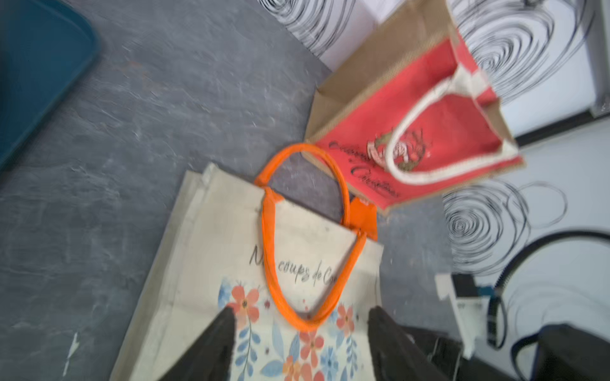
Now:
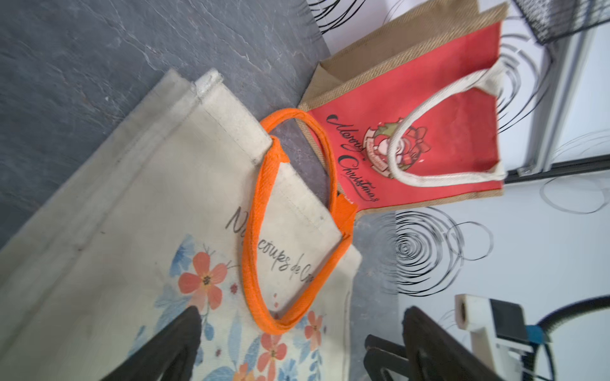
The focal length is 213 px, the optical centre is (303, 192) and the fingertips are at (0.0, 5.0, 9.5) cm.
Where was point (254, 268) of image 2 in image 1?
[277, 286]
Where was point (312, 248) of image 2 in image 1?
[328, 254]
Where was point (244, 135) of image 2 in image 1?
[243, 196]
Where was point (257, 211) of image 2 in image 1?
[267, 245]
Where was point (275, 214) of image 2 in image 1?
[285, 240]
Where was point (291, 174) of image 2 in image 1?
[289, 206]
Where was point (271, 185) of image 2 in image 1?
[273, 222]
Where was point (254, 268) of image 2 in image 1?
[277, 286]
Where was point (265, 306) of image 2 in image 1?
[294, 311]
